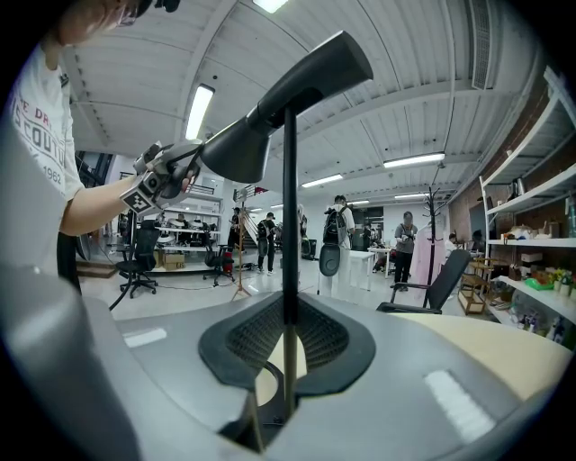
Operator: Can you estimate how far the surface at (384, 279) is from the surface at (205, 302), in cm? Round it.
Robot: Approximately 391 cm
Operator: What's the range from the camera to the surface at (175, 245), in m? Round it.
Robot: Approximately 2.70 m
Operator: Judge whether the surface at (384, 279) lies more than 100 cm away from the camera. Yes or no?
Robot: Yes
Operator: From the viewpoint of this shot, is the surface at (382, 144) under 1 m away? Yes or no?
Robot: No
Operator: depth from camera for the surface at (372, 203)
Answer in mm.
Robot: Approximately 5017 mm
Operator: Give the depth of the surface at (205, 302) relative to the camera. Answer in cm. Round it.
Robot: Approximately 172 cm
